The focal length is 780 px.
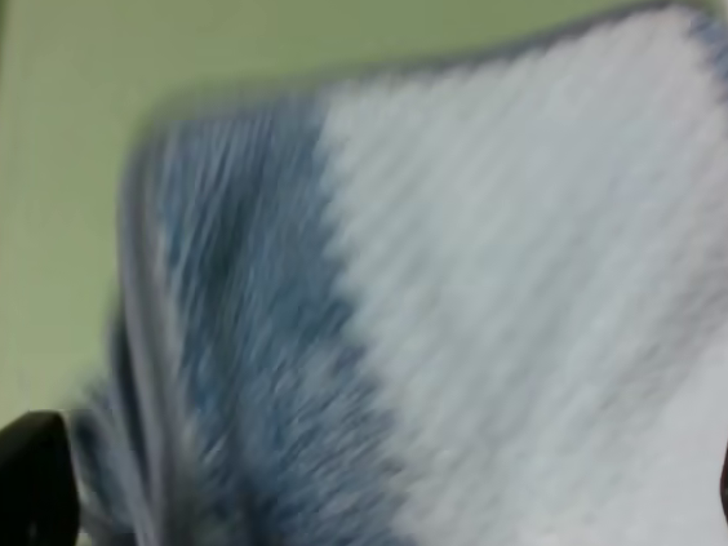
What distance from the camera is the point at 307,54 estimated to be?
0.309 meters

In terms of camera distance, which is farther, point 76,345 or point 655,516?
point 76,345

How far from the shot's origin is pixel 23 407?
27.4 centimetres

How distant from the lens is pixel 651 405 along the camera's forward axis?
24.2 cm

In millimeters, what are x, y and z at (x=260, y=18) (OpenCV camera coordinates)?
(-42, -102, 315)

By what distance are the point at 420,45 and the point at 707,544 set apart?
0.645ft

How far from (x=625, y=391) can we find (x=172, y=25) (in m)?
0.224

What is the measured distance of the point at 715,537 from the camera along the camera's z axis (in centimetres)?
22.5

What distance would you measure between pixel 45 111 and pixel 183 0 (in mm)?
72

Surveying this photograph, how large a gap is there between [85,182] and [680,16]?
0.231m

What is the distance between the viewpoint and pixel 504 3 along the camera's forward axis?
0.303 m

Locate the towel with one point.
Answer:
(462, 303)

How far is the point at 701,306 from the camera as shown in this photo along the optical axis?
0.821 feet

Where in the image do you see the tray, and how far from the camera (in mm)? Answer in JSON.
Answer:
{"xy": [207, 44], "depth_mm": 315}

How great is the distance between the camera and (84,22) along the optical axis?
1.100 feet

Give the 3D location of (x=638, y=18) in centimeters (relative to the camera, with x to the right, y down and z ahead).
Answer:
(10.2, -9.4, 29.3)

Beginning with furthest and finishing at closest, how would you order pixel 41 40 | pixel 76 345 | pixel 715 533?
1. pixel 41 40
2. pixel 76 345
3. pixel 715 533

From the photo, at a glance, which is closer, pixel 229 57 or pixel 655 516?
pixel 655 516

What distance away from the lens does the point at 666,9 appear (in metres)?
0.293
